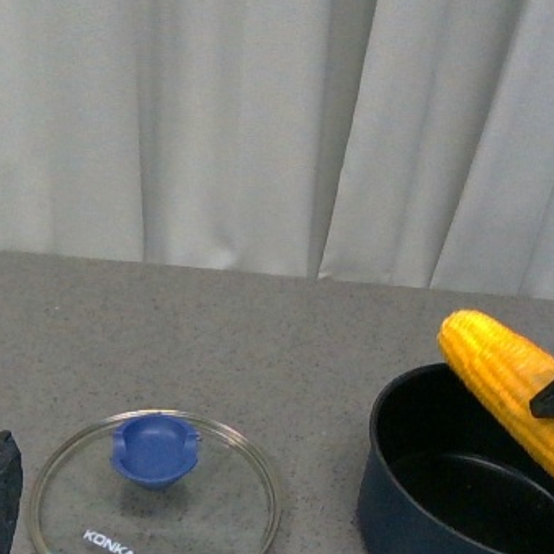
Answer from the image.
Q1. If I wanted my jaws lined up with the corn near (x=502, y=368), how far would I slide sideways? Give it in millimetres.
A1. I'd say 140 mm right.

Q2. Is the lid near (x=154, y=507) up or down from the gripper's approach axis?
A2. It's down in the gripper's frame.

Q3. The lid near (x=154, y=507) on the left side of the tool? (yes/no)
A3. Yes

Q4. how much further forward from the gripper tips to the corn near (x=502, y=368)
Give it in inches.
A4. Something like 9 in.

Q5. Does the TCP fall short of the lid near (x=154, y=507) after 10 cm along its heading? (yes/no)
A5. Yes

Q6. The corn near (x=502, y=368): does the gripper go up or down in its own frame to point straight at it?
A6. Go down.

